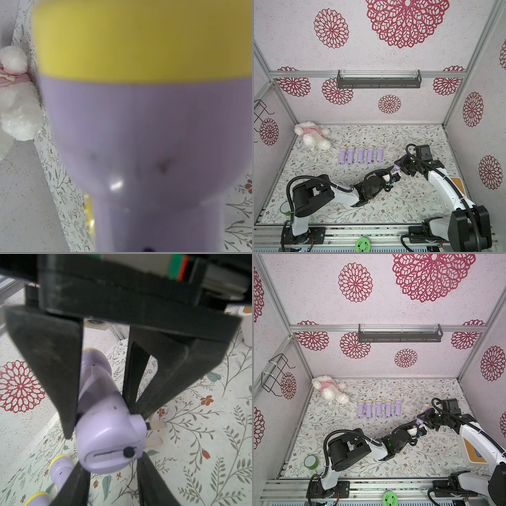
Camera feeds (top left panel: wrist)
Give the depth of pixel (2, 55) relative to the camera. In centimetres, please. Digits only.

60.5

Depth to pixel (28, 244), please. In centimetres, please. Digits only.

75.5

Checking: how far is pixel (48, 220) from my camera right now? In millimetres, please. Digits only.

802

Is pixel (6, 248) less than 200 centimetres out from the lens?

yes

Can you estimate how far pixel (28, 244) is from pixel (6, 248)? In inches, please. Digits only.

2.2

